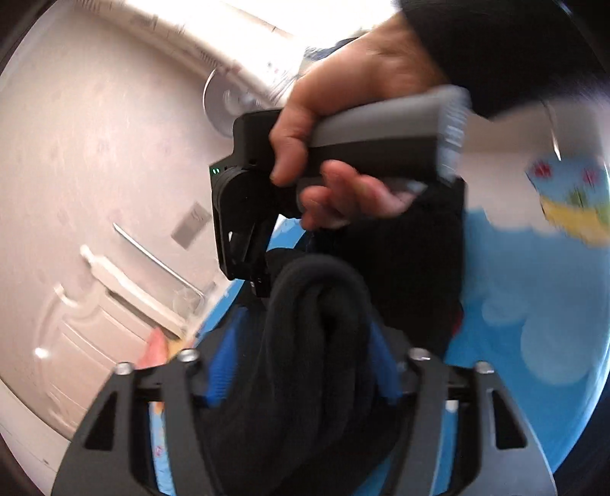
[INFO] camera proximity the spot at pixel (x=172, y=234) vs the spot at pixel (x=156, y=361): the spot at pixel (x=156, y=361)
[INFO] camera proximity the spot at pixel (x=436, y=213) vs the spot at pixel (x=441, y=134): the spot at pixel (x=441, y=134)
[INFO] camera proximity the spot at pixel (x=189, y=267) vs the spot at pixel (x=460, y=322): the spot at pixel (x=460, y=322)
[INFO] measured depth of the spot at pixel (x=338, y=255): 0.239 meters
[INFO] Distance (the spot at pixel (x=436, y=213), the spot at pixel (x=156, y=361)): 0.911 meters
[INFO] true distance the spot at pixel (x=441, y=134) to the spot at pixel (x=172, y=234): 0.963 meters
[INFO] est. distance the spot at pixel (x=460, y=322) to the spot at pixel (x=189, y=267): 0.955 meters
